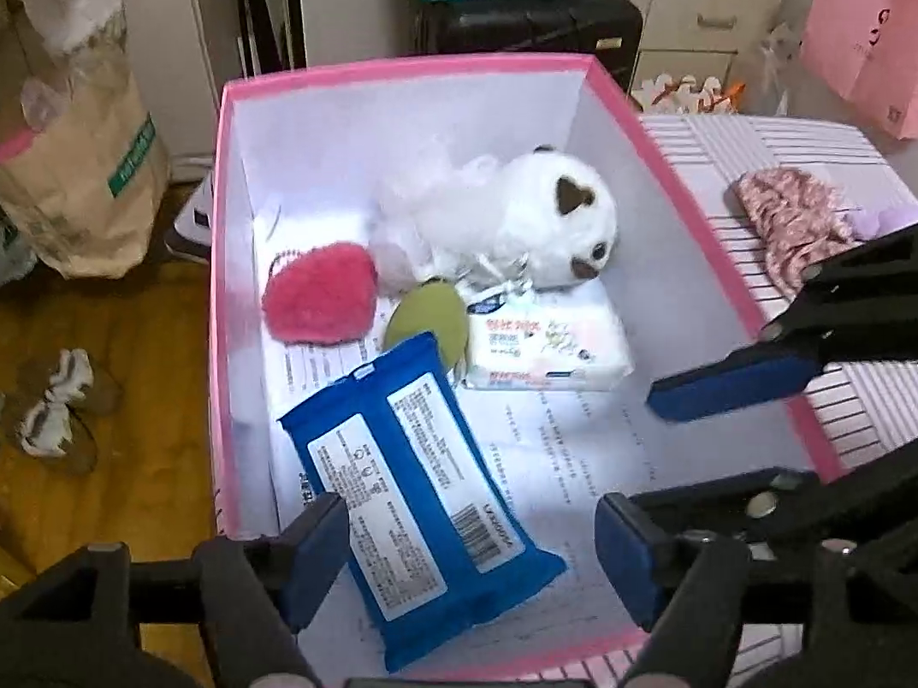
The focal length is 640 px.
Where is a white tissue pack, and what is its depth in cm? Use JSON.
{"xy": [545, 347], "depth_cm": 31.8}
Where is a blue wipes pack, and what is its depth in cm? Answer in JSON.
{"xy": [417, 480], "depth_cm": 26.9}
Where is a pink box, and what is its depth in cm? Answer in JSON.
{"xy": [408, 129], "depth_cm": 34.1}
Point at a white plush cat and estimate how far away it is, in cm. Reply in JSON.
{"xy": [536, 219], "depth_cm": 31.3}
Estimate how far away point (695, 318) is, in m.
0.278
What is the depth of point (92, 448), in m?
0.959
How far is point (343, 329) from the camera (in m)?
0.316
